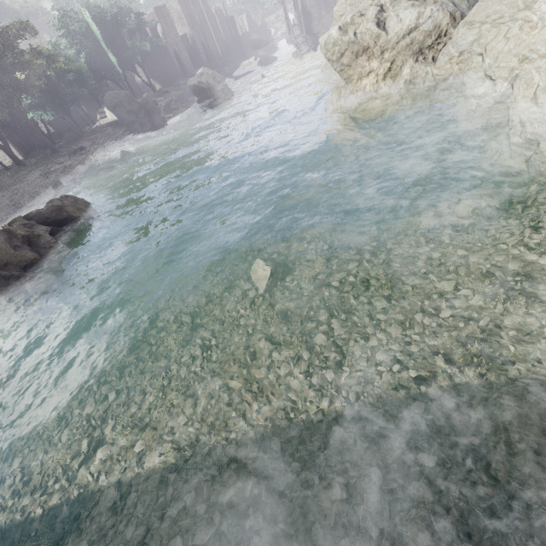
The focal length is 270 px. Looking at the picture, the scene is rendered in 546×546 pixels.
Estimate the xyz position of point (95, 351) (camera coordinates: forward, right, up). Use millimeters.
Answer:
(6125, -3991, -1751)

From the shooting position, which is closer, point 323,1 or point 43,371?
point 43,371

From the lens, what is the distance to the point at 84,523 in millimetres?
3494

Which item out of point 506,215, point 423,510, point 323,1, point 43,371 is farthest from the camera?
point 323,1

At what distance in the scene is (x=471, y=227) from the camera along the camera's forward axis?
454 cm

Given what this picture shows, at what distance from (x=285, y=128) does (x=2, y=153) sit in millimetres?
47194

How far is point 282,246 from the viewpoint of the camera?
621cm

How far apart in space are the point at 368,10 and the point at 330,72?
469 centimetres

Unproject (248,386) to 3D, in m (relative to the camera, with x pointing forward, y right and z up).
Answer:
(3.94, -0.35, -1.65)

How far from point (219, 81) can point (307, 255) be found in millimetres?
32751

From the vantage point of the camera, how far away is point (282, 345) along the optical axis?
4.25 metres

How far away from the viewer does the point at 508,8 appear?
6.33m

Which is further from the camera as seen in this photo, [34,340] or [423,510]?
[34,340]

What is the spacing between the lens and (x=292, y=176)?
976 centimetres

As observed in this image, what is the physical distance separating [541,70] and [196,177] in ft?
38.8

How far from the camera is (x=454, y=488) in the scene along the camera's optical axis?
2418 mm

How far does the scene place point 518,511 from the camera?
7.10 ft

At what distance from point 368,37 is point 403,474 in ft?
34.1

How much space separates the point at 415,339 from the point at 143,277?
268 inches

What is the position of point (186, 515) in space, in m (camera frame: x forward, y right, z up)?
(3.11, -0.99, -2.76)

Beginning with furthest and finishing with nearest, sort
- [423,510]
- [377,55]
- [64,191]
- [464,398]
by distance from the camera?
1. [64,191]
2. [377,55]
3. [464,398]
4. [423,510]

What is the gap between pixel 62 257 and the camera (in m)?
8.38
